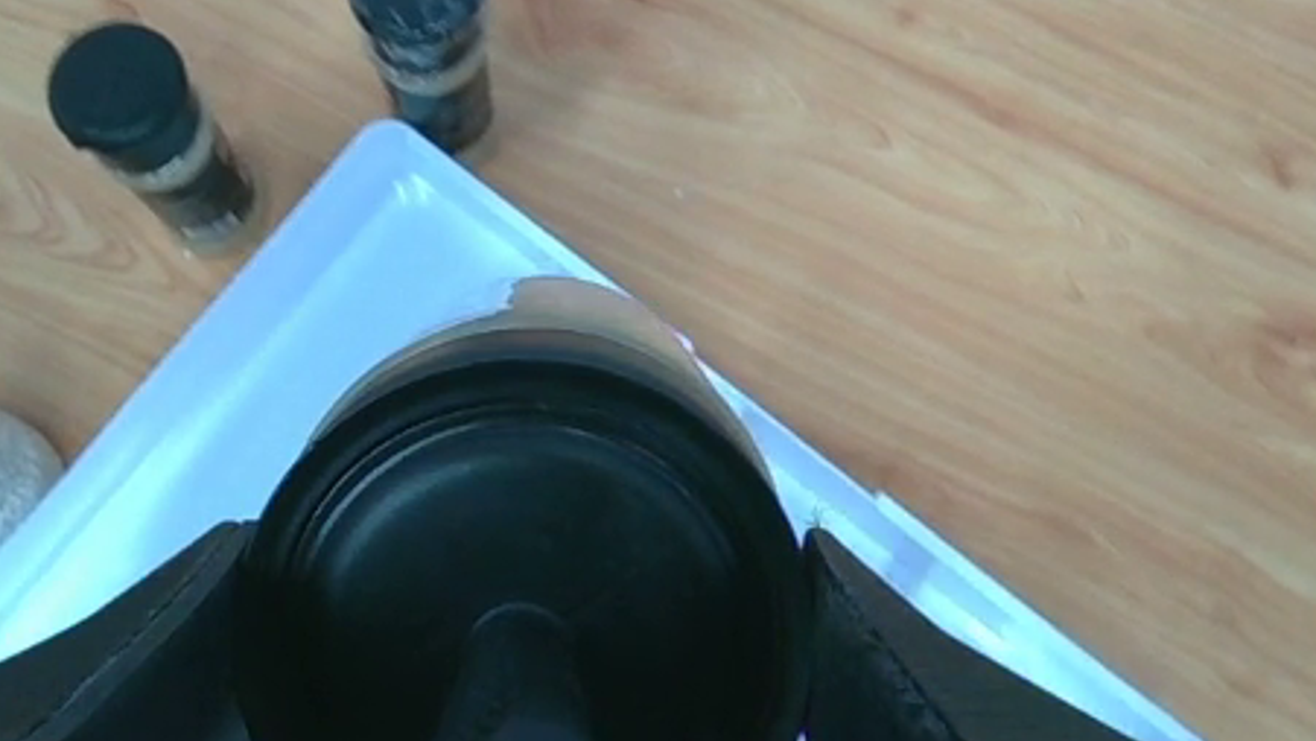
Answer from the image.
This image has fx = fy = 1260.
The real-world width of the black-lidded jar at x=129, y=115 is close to 3.6 centimetres.
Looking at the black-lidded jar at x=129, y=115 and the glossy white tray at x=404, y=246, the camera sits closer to the black-lidded jar.
